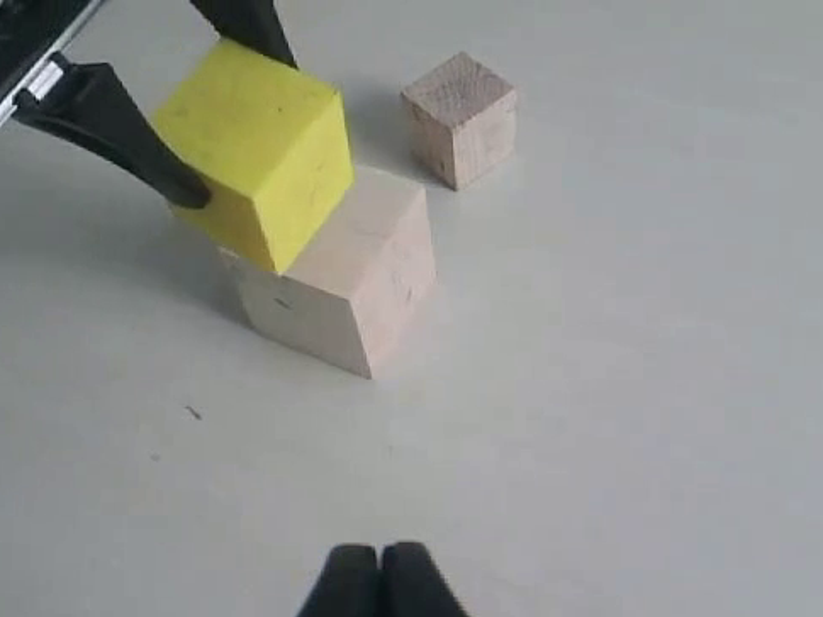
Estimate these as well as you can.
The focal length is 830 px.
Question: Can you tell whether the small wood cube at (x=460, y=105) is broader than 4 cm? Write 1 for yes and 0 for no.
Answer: 1

